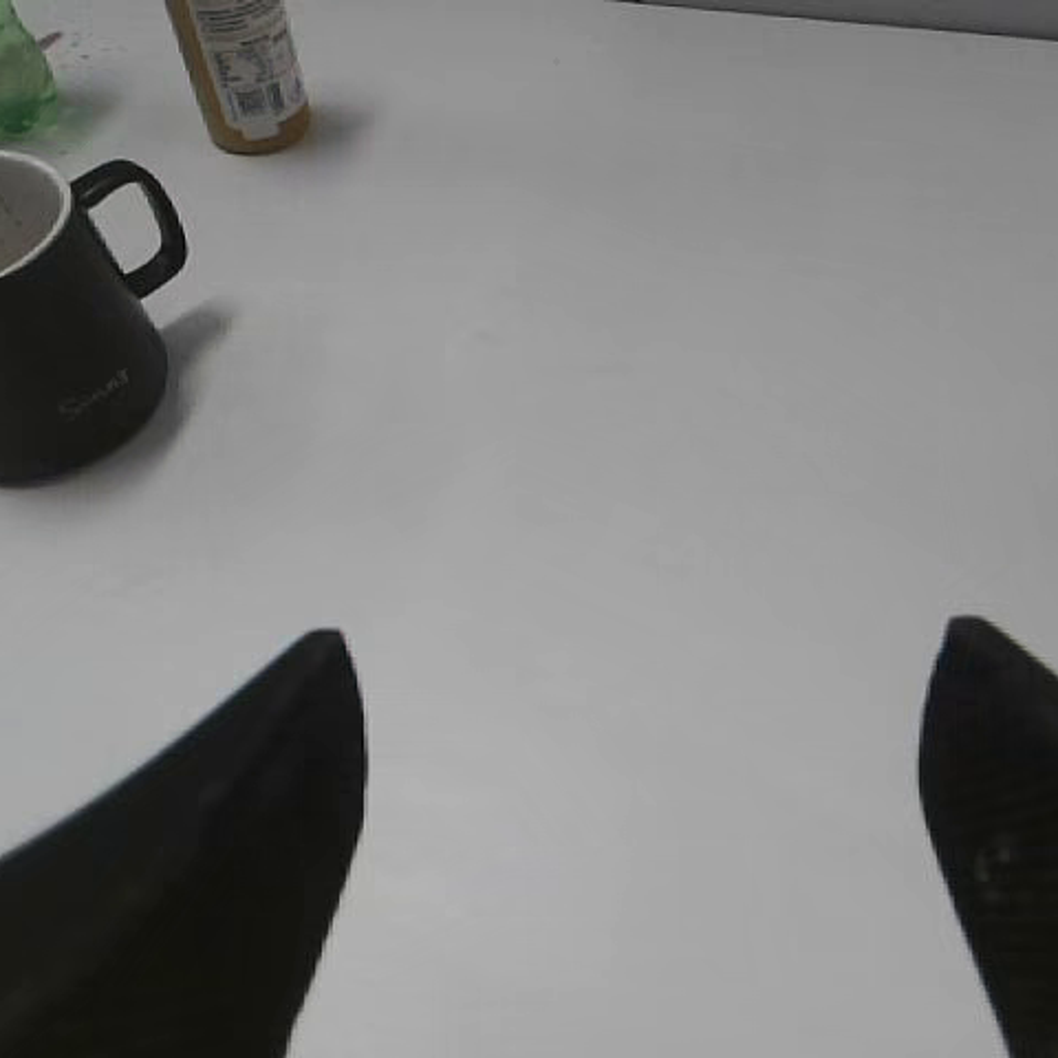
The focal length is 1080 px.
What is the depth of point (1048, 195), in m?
0.525
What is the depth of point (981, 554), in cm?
38.9
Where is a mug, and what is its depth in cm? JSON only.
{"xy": [56, 347], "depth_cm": 37.0}
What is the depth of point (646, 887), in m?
0.315
